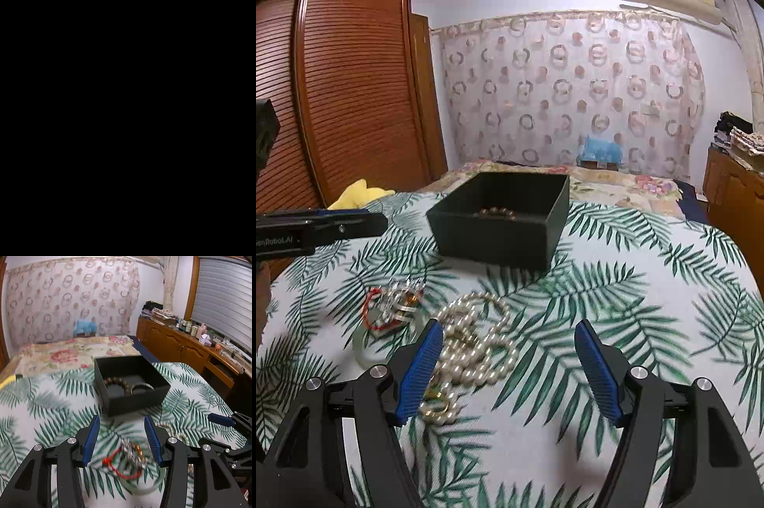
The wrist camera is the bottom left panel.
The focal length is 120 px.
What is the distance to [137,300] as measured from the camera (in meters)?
1.83

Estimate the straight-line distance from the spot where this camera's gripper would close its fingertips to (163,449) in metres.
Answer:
0.07

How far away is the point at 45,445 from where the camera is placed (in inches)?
5.65

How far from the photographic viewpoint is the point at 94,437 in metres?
0.09

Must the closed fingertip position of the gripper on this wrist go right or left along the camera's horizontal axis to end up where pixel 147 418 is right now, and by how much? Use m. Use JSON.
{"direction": "right", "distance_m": 0.025}

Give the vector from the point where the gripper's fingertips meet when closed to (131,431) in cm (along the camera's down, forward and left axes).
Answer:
(4.6, 7.2, -1.4)

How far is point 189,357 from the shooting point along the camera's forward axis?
1.26m

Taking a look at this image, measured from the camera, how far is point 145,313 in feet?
6.29

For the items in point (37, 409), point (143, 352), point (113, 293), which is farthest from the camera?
point (113, 293)

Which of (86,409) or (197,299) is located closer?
(86,409)

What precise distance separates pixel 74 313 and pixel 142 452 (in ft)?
6.78

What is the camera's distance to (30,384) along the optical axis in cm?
24.2

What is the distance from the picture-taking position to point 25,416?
171 millimetres

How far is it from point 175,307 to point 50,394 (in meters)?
2.23

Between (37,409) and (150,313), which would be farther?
(150,313)

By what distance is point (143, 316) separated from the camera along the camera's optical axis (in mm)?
1996

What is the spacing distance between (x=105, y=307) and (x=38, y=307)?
1.12 metres

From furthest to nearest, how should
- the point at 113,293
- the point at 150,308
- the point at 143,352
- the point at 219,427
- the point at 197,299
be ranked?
the point at 150,308 > the point at 113,293 > the point at 197,299 > the point at 143,352 > the point at 219,427

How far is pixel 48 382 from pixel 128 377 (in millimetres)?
212

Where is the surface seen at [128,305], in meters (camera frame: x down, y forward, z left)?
(-1.354, 1.798, -0.055)

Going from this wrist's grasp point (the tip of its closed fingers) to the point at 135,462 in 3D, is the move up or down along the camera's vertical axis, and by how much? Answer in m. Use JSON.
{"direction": "down", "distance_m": 0.074}

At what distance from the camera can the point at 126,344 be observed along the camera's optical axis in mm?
1307

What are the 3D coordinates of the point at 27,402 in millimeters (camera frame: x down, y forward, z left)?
(43, 199, 222)

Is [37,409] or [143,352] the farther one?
[143,352]

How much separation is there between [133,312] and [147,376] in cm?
210.9

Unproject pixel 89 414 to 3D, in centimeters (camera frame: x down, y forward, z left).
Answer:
(6.1, 21.3, 6.9)

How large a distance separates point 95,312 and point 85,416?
200.1cm
